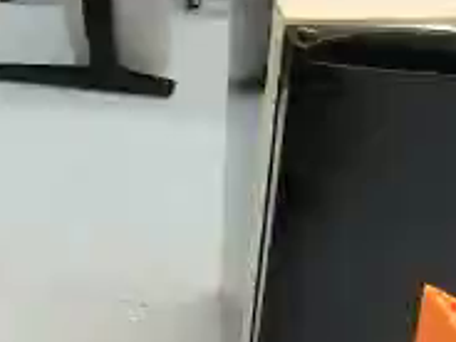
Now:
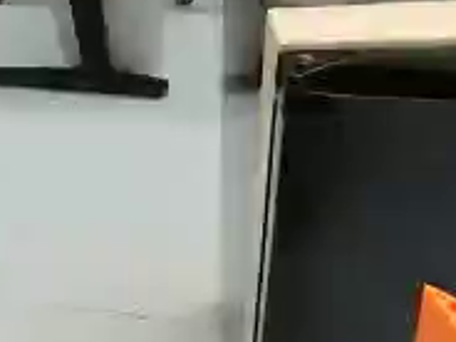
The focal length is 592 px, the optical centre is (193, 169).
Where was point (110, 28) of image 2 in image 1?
[119, 28]
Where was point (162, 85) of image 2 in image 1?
[168, 85]
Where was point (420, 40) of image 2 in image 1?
[418, 20]
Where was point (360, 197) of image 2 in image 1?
[360, 167]
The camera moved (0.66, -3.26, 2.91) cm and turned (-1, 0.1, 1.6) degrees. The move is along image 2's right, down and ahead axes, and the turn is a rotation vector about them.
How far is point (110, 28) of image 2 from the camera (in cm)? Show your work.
Match in image 1: (119, 28)
Lens distortion: small
Corrected for the turn = (119, 28) rotated by (1, -0.1, -1.6) degrees = (114, 19)
Disparity in y = 19 - 28 = -9 px, too small to triangulate
Depth by eye ~ 160.8 cm
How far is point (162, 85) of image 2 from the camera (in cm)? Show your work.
Match in image 1: (168, 85)
Lens distortion: small
Corrected for the turn = (168, 85) rotated by (1, -0.1, -1.6) degrees = (164, 75)
Disparity in y = 75 - 85 = -10 px
Pixels from centre = 75 - 169 = -94 px
Depth = (focal length * move down - pixels from centre * move ahead) / disparity = (592 * (-3.26) - (-94) * 2.91) / (-10) = (-1929.92 - (-273.54)) / (-10) = -1656.38 / (-10) = 165.6 cm
